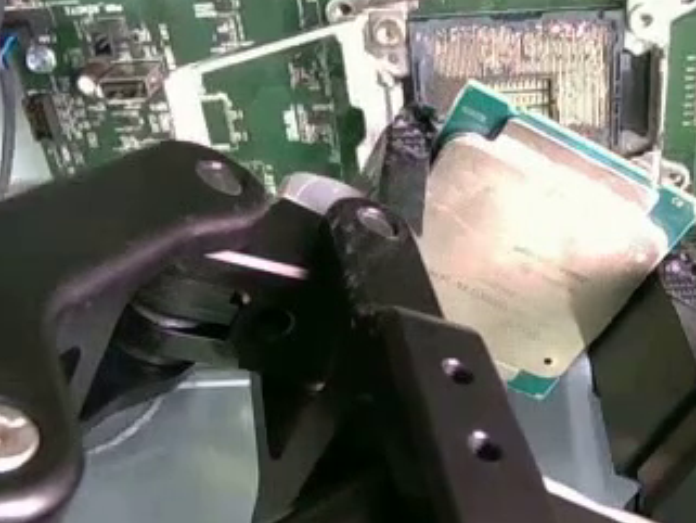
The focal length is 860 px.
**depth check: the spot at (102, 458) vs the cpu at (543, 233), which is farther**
That's the spot at (102, 458).

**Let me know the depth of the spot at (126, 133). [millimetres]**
I'd say 274 millimetres.

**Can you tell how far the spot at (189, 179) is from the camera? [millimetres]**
About 108 millimetres.

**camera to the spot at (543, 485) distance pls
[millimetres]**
77 millimetres.

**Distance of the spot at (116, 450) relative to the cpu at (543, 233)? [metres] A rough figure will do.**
Looks like 0.14 metres.

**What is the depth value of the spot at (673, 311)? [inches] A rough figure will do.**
That's 5 inches.

